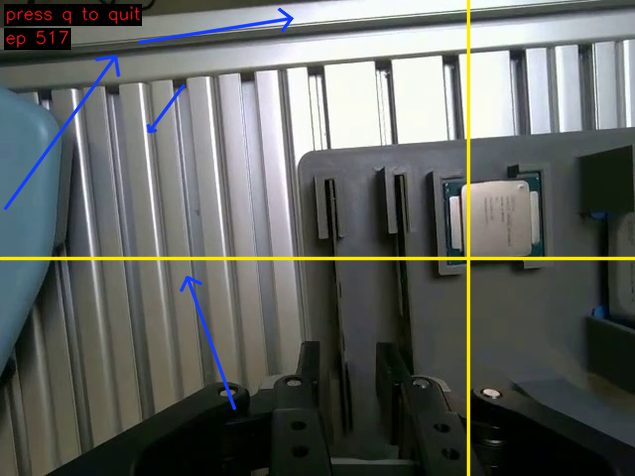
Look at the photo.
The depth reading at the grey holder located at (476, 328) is 0.229 m.
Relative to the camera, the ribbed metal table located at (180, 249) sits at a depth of 0.239 m.
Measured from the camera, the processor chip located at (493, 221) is 0.213 m away.
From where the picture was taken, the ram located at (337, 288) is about 0.225 m away.
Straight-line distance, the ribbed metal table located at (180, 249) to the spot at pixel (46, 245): 0.069 m.
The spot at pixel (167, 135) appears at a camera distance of 0.237 m.
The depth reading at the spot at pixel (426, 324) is 0.229 m.
